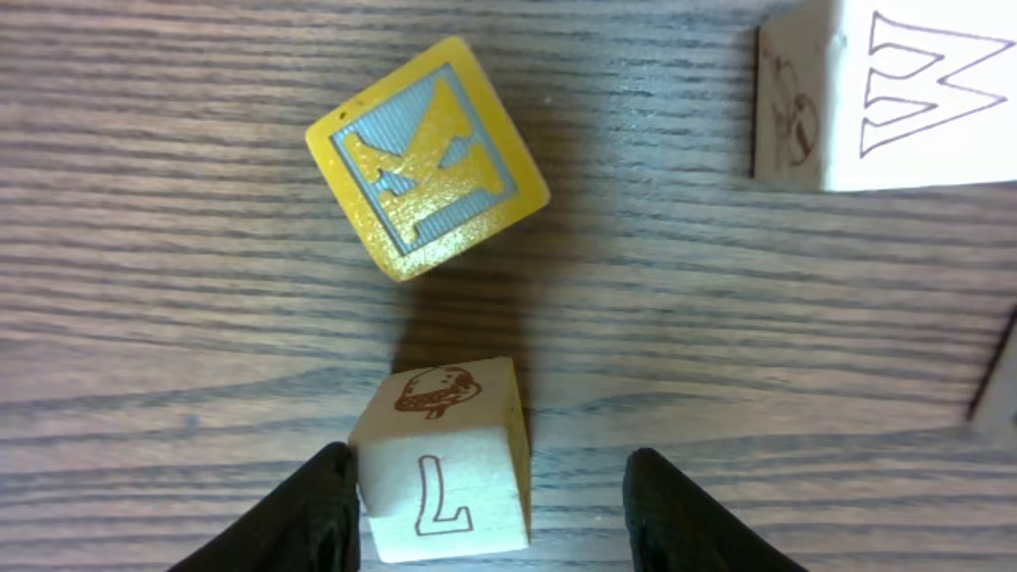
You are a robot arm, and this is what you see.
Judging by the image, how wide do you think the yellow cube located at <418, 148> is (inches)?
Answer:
About 1.2 in.
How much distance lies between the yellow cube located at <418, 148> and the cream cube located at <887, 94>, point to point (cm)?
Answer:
About 7.1 cm.
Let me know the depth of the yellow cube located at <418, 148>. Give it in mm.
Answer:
About 81 mm.
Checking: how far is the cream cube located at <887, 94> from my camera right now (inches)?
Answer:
About 3.0 in.
